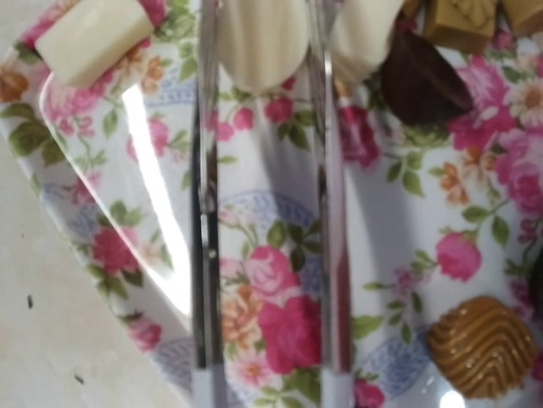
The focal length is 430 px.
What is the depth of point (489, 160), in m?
0.13
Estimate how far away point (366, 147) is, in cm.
13.2
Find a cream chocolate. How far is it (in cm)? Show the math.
Location: (259, 38)
Edges: (219, 46), (307, 46)
Span in the image = 307 - 219 = 88 px
True span: about 2.4 cm
Depth = focal length * true span / span in the image = 430 * 2.4 / 88 = 11.7 cm
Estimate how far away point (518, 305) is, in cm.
12.6
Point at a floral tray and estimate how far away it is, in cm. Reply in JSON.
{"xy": [162, 205], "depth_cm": 14.0}
